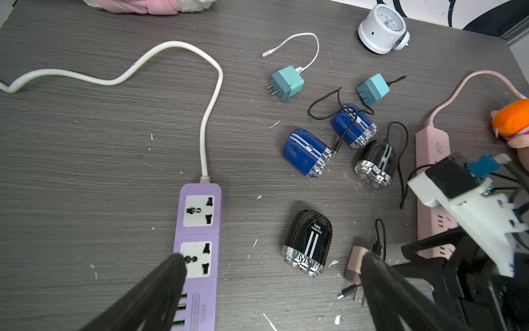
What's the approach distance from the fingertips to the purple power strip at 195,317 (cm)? Approximately 3.7 cm.
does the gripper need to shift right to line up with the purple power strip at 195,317 No.
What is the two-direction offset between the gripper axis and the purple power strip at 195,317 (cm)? Left by 7.5 cm and down by 13.0 cm.
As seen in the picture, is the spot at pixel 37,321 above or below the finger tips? Below.
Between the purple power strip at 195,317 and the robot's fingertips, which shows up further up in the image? The robot's fingertips.
